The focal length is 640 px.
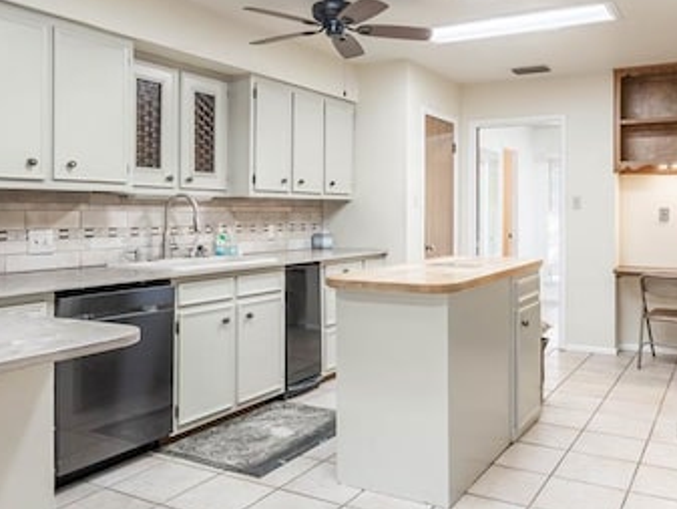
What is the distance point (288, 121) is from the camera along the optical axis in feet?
14.8

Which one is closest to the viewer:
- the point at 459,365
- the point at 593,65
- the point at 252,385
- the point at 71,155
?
the point at 459,365

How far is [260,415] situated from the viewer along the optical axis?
384 centimetres

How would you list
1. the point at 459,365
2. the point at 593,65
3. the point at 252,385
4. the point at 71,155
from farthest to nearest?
the point at 593,65 > the point at 252,385 > the point at 71,155 > the point at 459,365

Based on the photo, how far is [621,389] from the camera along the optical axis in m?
4.17

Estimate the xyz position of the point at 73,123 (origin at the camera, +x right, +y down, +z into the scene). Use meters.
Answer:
(-1.26, -0.64, 3.20)

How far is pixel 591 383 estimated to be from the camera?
4340 millimetres

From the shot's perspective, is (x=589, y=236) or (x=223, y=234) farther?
(x=589, y=236)

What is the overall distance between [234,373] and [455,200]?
9.72 feet

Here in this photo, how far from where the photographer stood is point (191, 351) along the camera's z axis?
347cm

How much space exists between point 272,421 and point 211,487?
868 mm

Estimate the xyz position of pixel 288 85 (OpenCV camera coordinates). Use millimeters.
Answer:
(-338, -1202, 4521)

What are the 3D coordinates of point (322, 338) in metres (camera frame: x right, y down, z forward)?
(-0.09, 0.57, 4.42)

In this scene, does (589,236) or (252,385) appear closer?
(252,385)

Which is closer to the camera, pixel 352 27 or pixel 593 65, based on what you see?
pixel 352 27

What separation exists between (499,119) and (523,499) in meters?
3.86

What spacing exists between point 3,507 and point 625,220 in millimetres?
4995

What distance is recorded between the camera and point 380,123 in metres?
5.06

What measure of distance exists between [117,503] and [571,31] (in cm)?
369

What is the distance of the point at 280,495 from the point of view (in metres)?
2.77

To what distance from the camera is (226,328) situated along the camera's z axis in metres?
3.65

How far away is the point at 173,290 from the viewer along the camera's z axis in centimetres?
333

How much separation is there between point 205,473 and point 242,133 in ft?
7.16
